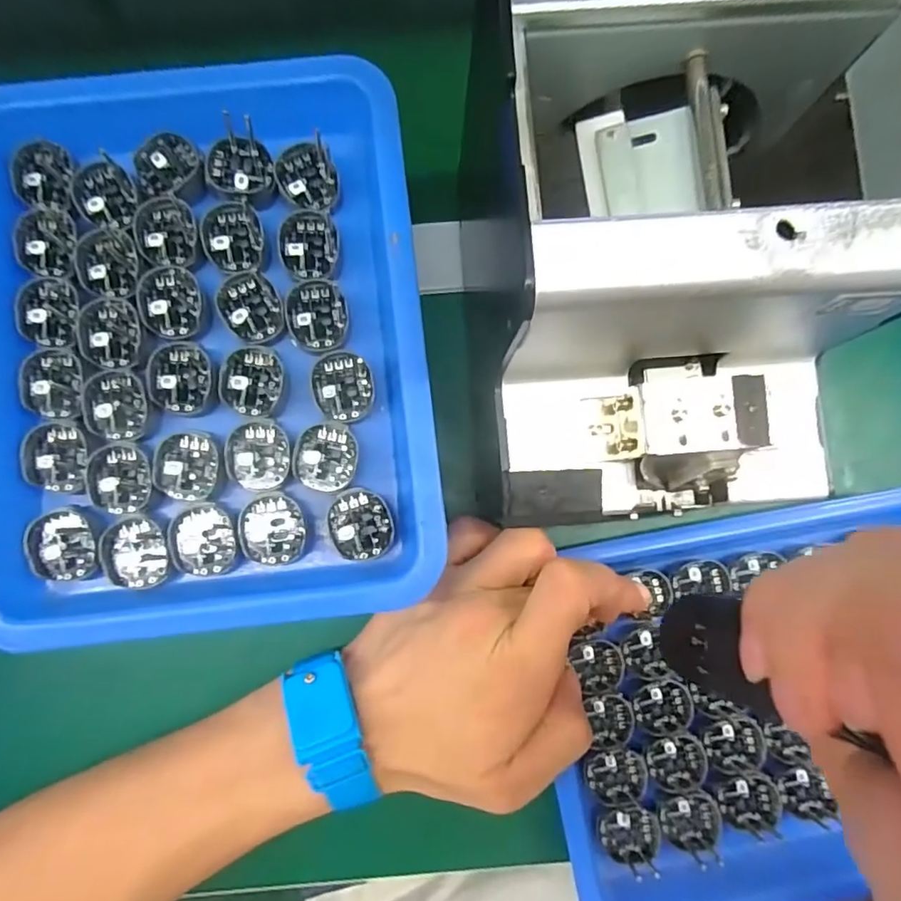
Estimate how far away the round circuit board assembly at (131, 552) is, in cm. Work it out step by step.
Edge pixels: (138, 514), (138, 590)
Actual size ≈ 2.9 cm
Size in the image = 590 - 514 = 76 px
Focal length ≈ 540 px
Depth = focal length × actual size / size in the image = 540 × 2.9 / 76 = 20.6 cm
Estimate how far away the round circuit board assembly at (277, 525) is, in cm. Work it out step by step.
Edge pixels: (272, 493), (272, 566)
Actual size ≈ 2.8 cm
Size in the image = 566 - 493 = 73 px
Depth = focal length × actual size / size in the image = 540 × 2.8 / 73 = 20.7 cm
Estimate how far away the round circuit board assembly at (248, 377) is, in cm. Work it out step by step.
Edge pixels: (253, 346), (253, 417)
Actual size ≈ 2.8 cm
Size in the image = 417 - 346 = 71 px
Depth = focal length × actual size / size in the image = 540 × 2.8 / 71 = 21.3 cm
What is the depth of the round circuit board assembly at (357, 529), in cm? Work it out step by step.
Edge pixels: (360, 488), (360, 561)
Actual size ≈ 2.9 cm
Size in the image = 561 - 488 = 73 px
Depth = focal length × actual size / size in the image = 540 × 2.9 / 73 = 21.5 cm
